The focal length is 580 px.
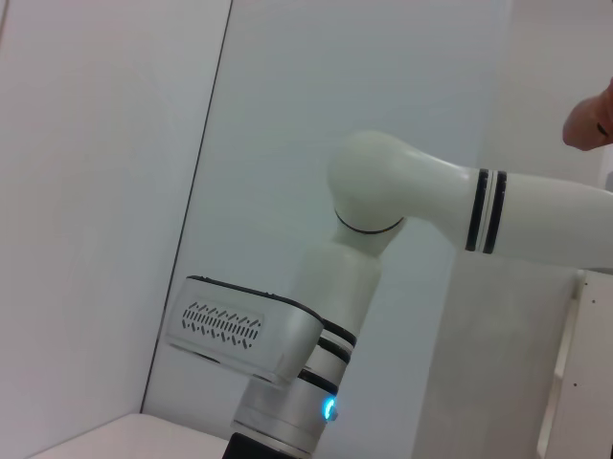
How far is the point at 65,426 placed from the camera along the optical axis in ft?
2.236

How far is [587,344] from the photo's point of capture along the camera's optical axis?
67.29 inches

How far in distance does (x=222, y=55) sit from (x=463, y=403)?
1323 mm

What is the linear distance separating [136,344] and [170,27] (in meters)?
0.422

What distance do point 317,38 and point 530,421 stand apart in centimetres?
140.2

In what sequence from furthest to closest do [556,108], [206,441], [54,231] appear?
[556,108] > [206,441] > [54,231]

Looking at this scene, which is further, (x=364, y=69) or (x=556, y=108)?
(x=556, y=108)

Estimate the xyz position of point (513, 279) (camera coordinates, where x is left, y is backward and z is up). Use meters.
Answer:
(-0.631, -1.735, -0.141)

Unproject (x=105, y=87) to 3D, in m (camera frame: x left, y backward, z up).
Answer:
(0.207, -0.627, 0.155)

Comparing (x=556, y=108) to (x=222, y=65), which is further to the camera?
(x=556, y=108)

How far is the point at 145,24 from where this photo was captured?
2.183 ft

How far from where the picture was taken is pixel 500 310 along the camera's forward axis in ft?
5.734

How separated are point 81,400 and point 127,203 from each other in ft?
0.798

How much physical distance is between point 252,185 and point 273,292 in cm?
15.9

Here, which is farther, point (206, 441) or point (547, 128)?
point (547, 128)

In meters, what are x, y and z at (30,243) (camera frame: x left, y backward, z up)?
(0.259, -0.566, -0.011)

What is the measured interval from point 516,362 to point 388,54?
4.018 feet

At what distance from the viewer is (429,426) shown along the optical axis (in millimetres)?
1772

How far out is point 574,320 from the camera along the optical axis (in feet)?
5.687

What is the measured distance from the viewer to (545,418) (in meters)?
1.751

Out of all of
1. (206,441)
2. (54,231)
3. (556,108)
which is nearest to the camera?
(54,231)

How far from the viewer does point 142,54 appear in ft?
2.217

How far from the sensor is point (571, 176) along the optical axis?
5.622 ft
